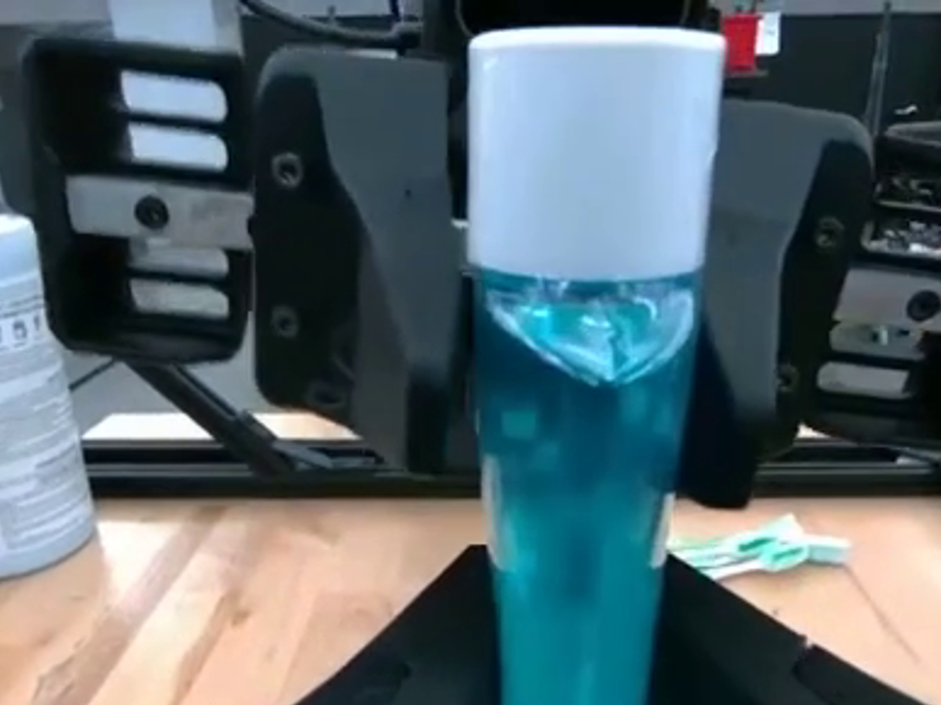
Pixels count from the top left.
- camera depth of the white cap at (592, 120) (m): 0.065
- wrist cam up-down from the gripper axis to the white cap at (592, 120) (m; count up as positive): +0.058
